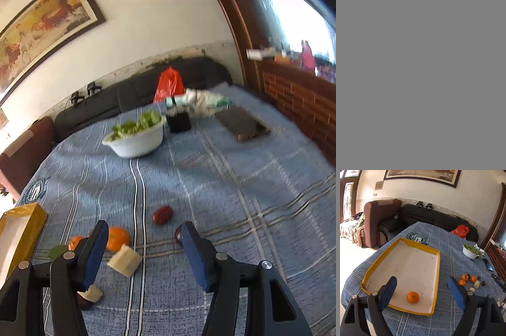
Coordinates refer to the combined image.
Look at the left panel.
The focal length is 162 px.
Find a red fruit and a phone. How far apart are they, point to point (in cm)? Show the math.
Red fruit: pixel (162, 215), depth ≈ 21.5 cm
Phone: pixel (241, 124), depth ≈ 29.0 cm
Offset in the image plane ≈ 25.4 cm
Depth offset = 29.0 - 21.5 = 7.5 cm
Total distance = sqrt(offset in the image plane^2 + depth offset^2) = sqrt(25.4^2 + 7.5^2) = 26.5 cm
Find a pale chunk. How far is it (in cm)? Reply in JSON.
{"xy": [124, 260], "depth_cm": 17.2}
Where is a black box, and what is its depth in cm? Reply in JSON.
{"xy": [179, 121], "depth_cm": 35.8}
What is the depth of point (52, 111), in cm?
162.6
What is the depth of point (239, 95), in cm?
40.5
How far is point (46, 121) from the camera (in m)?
1.575
